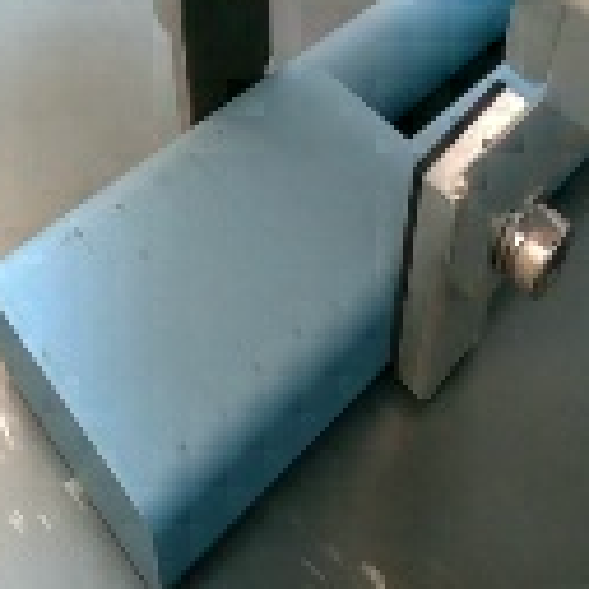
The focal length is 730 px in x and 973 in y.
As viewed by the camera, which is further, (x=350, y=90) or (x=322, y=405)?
(x=350, y=90)

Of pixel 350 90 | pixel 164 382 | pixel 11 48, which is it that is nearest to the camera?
pixel 164 382

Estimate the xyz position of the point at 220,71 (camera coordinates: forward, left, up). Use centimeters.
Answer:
(15.8, 1.6, 3.5)

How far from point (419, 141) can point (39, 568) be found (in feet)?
0.309

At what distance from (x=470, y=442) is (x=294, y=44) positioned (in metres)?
0.097

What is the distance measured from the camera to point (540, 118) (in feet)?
0.382

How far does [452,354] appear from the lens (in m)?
0.133

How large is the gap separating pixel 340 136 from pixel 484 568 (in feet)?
0.225

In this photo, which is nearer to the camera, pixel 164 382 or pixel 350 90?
pixel 164 382

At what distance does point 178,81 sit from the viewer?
157mm

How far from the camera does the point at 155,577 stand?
0.365 ft

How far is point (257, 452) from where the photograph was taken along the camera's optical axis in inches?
4.60

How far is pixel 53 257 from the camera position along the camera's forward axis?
12.8 cm

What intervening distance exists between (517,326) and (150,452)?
78 mm

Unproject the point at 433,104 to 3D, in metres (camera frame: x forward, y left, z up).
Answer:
(0.184, -0.035, 0.035)

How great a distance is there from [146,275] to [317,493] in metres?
0.041

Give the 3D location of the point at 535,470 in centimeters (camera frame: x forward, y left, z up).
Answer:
(13.0, -4.4, -2.4)

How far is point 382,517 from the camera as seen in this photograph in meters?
0.123

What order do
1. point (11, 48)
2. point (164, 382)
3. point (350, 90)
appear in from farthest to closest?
point (11, 48) > point (350, 90) > point (164, 382)

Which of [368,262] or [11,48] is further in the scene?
[11,48]

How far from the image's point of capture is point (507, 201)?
0.117 metres

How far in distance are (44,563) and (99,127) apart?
84mm

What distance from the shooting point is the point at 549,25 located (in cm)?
11.1
